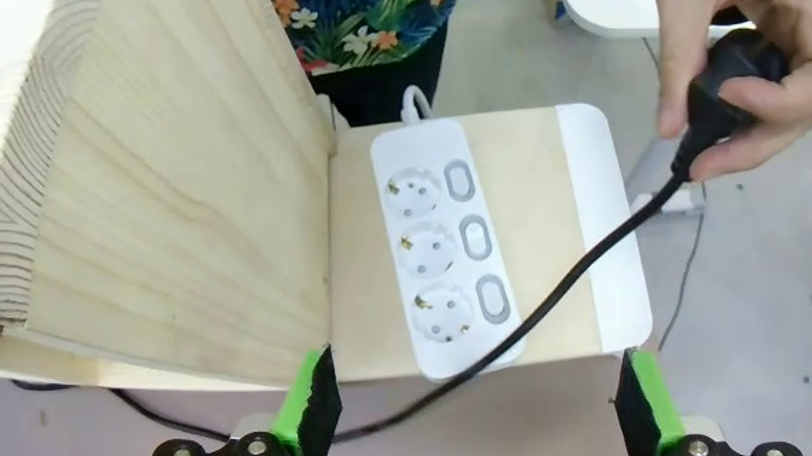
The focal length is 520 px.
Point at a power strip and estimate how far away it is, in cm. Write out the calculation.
Pixel: (446, 242)
Endpoints: (393, 260), (495, 233)
Apparent size = √((495 - 393)² + (260 - 233)²) = 106 px
True size ≈ 6.8 cm
Distance = focal length · true size / apparent size = 520 · 6.8 / 106 = 33.4 cm
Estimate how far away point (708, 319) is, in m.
1.26
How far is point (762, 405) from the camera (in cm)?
116.6
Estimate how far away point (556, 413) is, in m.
0.37
